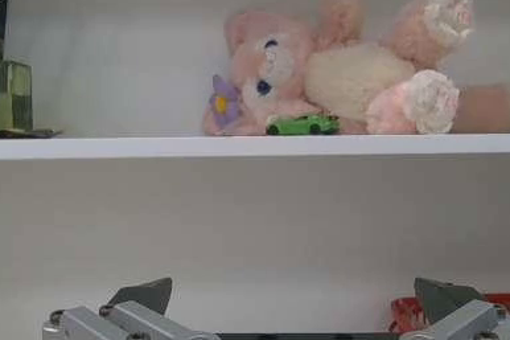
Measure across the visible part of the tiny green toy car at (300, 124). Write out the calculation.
Physical span ~ 7.7 cm
Edge pixels: (268, 126), (338, 123)
Span in the image = sqrt((338 - 268)**2 + (126 - 123)**2) = 70 px
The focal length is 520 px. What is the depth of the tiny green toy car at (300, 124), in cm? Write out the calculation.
Depth = focal length * physical span / span in the image = 520 * 7.7 / 70 = 57.2 cm
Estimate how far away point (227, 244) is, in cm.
73.0
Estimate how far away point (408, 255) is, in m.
0.748
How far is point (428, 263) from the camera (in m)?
0.751
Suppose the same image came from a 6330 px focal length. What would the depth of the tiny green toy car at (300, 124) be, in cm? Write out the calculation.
Depth = focal length * physical span / span in the image = 6330 * 7.7 / 70 = 696.3 cm
